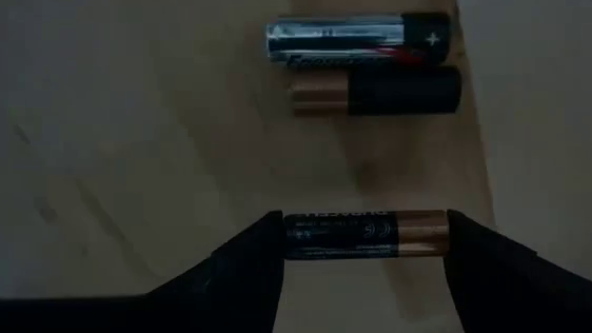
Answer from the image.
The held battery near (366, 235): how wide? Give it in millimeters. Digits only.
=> 12
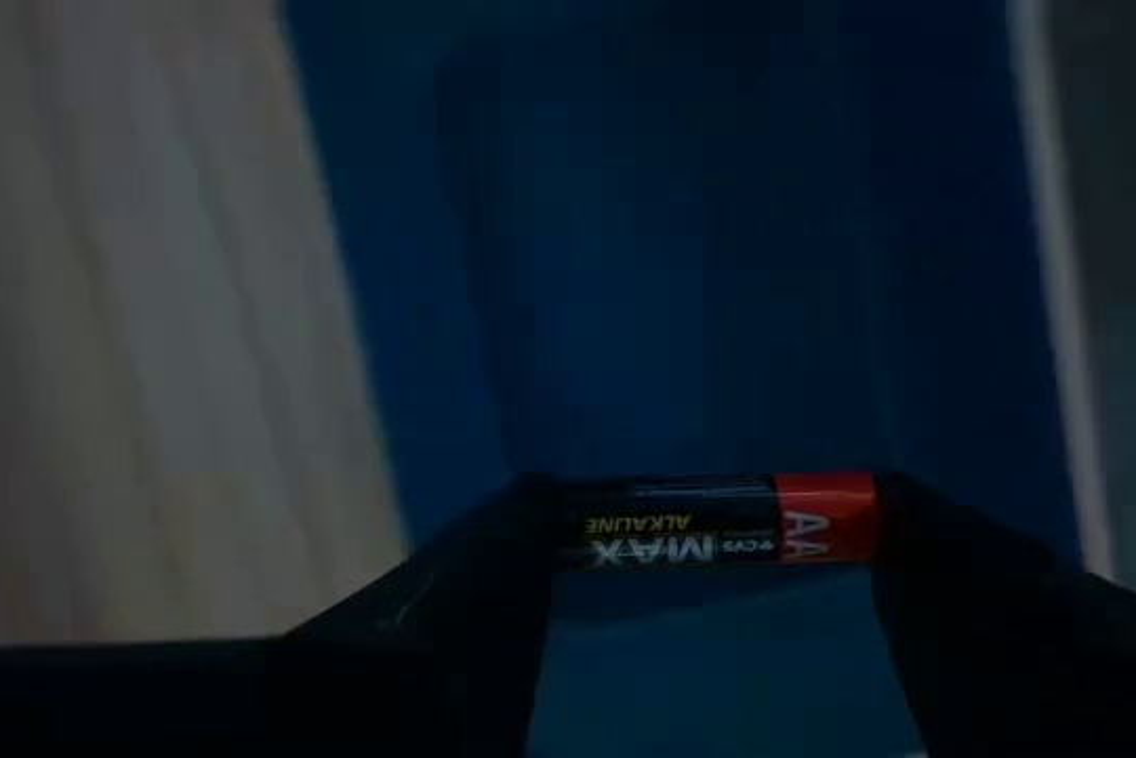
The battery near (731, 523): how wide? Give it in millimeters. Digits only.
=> 12
